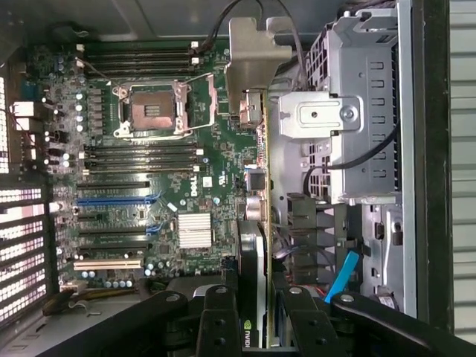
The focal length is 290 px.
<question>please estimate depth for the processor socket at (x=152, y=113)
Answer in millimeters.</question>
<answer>380 millimetres</answer>
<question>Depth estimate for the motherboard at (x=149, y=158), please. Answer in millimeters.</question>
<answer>382 millimetres</answer>
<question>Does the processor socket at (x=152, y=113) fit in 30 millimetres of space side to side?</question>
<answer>no</answer>
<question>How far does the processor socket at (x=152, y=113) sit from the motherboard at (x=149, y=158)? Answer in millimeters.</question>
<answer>58 millimetres</answer>
